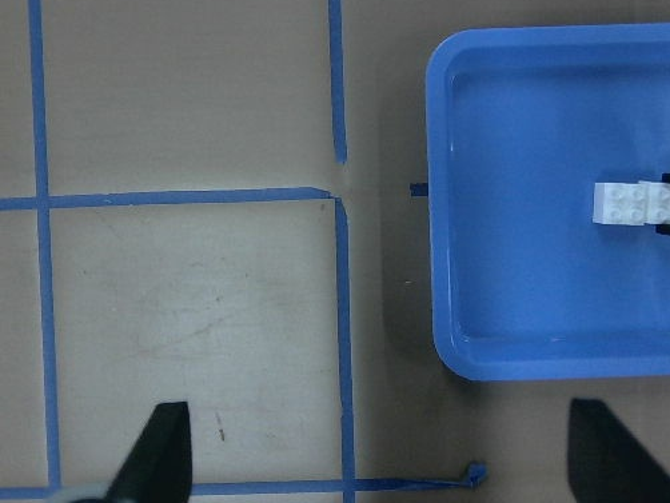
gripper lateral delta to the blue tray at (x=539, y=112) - 149 mm right
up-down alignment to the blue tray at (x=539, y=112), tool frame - 77 mm up
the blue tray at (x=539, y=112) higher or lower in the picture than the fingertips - higher
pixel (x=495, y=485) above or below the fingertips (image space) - below
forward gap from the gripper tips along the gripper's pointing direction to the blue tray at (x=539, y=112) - 346 mm
